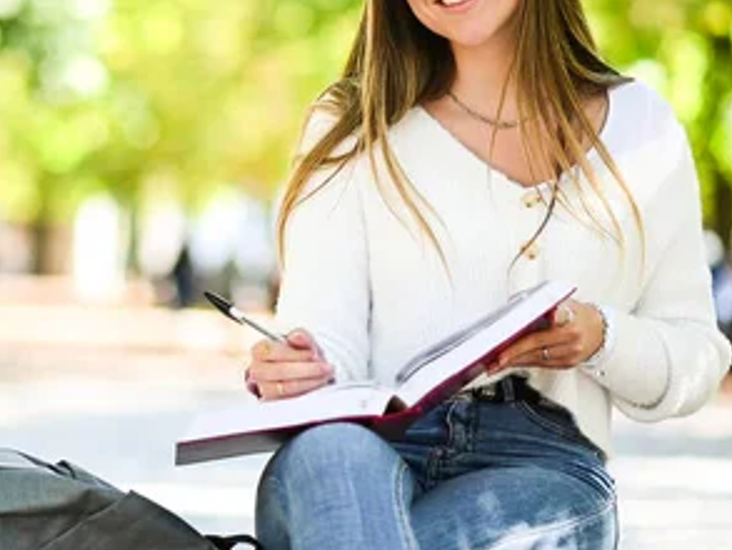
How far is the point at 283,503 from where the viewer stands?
4.04 m

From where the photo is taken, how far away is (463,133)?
15.2 ft

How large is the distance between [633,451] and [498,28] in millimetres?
12404

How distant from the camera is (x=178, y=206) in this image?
52.2 metres

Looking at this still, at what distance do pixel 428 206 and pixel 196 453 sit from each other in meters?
0.74

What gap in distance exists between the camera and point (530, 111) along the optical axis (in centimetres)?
455

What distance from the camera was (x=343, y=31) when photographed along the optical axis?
23929 millimetres

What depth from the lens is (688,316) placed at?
4.45 metres

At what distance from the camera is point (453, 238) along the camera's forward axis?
14.7ft

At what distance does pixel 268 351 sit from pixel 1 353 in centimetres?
2389

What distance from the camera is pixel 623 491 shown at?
529 inches

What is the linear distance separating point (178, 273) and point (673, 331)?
127 feet

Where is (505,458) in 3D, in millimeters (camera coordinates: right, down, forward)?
(250, 329, 4303)

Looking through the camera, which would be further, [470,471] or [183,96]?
[183,96]

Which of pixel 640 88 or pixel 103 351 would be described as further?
pixel 103 351

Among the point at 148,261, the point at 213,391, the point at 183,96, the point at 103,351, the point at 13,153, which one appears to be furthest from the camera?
the point at 148,261

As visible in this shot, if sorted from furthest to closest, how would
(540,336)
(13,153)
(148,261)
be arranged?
(148,261), (13,153), (540,336)

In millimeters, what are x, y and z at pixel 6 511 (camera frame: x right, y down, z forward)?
(-611, 401, 4061)

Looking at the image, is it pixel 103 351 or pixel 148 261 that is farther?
pixel 148 261

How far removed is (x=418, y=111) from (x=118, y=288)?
55799mm

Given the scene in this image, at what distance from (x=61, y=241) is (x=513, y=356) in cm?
6903

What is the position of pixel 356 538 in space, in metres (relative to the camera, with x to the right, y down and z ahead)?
(-0.02, 0.42, 3.83)

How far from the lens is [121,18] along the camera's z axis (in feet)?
106
